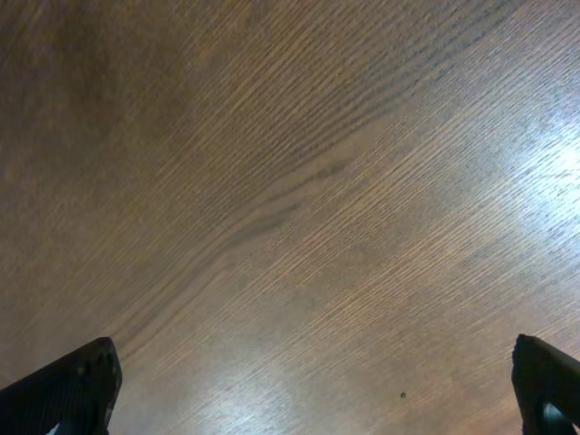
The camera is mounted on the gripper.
Input: Tell me how far into the scene the surface at (442, 57) sits, measured from the camera.
Output: Roughly 198 millimeters.
Input: Distance of the surface at (456, 80) from the lens?
Output: Roughly 202 millimeters.
Input: How far does the surface at (474, 137) lie from the point of view of this shot?
Output: Roughly 213 millimeters.
Input: Estimate the distance from the camera to the surface at (334, 68).
Output: Roughly 205 millimeters.
Input: From the viewpoint of this shot, is the surface at (186, 52) under 400 millimeters away?
Output: Yep.
